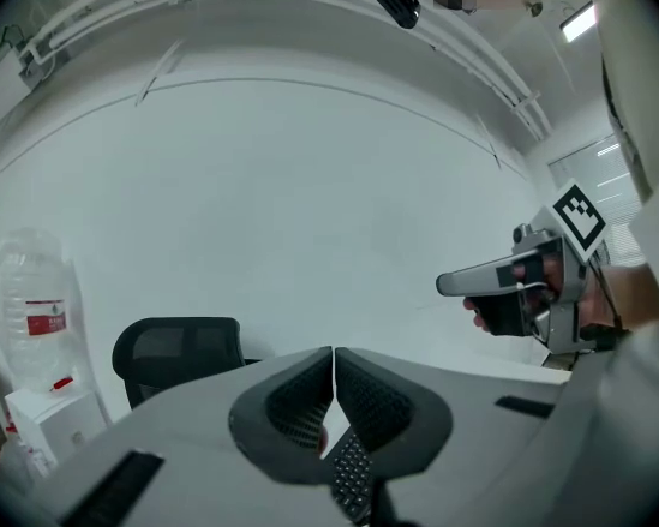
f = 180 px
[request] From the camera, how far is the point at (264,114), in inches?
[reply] Estimated at 22 inches.
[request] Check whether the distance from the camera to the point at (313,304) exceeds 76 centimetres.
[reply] no
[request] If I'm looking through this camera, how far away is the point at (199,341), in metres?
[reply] About 0.33 metres from the camera.
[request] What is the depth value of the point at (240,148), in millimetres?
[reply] 520 millimetres.
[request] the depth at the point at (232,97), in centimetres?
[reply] It's roughly 52 centimetres from the lens.
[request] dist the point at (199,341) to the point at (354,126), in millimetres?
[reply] The distance is about 907 millimetres.
